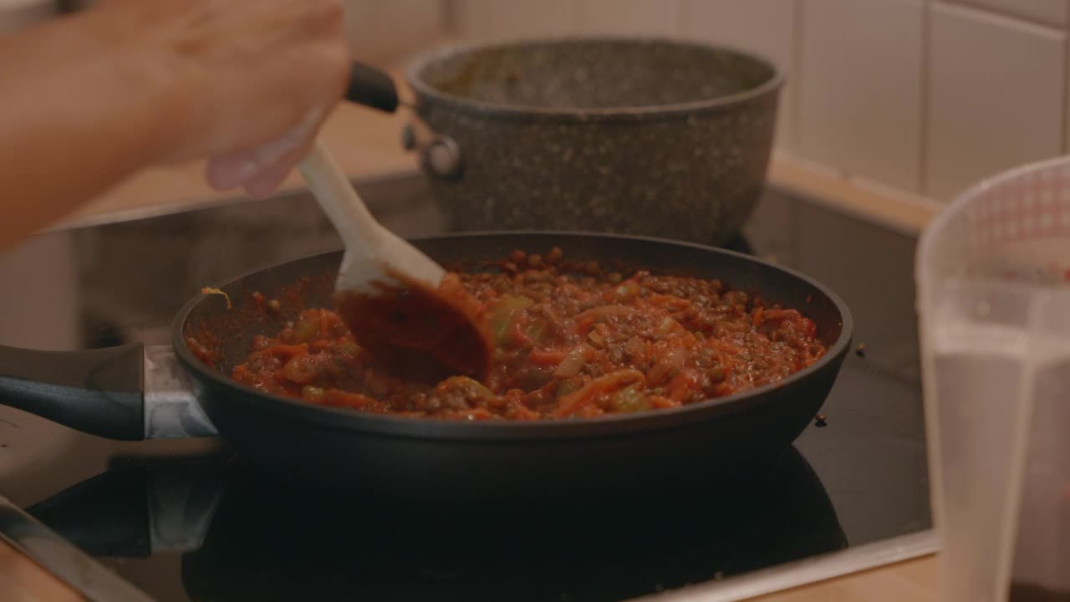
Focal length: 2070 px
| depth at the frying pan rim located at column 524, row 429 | 0.75 m |
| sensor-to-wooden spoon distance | 0.89 m |
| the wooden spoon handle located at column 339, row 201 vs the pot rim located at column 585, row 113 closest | The wooden spoon handle |
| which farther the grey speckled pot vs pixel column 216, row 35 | The grey speckled pot |
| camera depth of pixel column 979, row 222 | 0.71 m |
